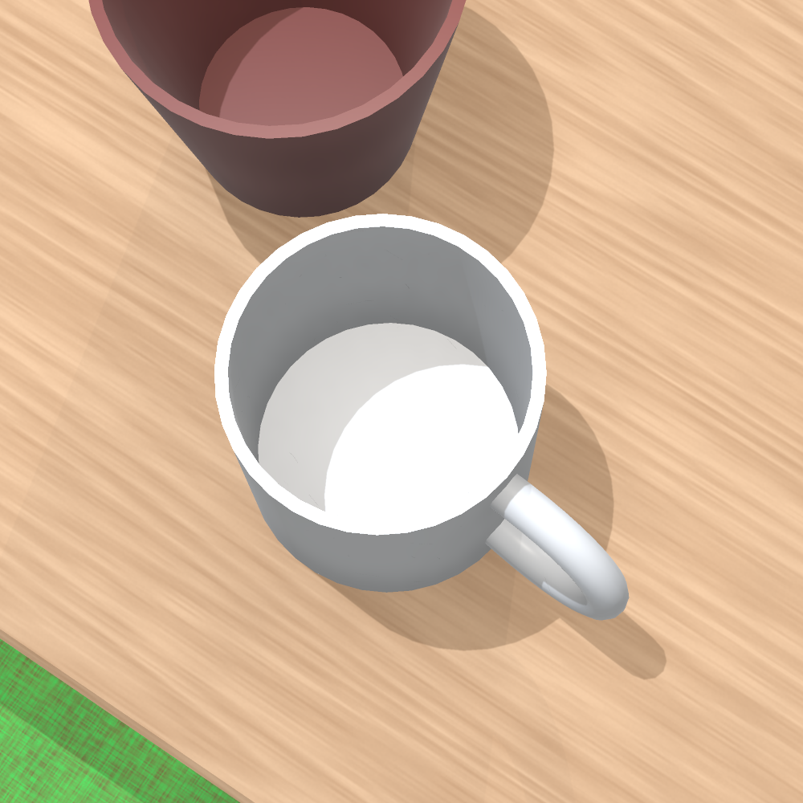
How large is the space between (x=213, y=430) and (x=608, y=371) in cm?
10.4

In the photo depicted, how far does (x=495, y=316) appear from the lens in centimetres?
48.4

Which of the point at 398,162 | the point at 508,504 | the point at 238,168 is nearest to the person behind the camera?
the point at 508,504

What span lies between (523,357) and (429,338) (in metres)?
0.066

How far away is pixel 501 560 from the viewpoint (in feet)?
1.716

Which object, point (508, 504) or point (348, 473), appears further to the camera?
point (348, 473)

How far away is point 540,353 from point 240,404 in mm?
75

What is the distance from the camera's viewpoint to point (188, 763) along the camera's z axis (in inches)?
20.21

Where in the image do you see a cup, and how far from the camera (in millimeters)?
[286, 87], 551 millimeters

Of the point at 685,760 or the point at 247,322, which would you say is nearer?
the point at 247,322

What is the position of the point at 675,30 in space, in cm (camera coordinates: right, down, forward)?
(7.5, -10.1, 55.8)

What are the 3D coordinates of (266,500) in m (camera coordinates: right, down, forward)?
(-0.030, 0.022, 0.462)

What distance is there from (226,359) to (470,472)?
95 millimetres

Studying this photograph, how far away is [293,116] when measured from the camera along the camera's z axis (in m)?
0.549

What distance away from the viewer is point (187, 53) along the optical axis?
1.762 ft

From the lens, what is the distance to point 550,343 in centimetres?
53.7

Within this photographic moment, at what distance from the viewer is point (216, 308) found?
1.775ft

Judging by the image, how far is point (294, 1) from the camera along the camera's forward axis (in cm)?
55.4
